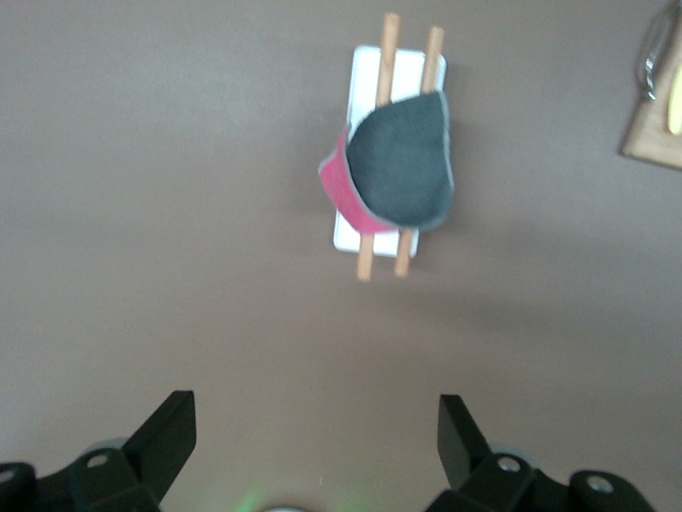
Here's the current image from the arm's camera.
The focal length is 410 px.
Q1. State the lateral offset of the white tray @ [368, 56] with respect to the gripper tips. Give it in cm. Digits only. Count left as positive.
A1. -3.7

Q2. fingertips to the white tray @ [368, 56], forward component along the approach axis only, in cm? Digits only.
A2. 33.9

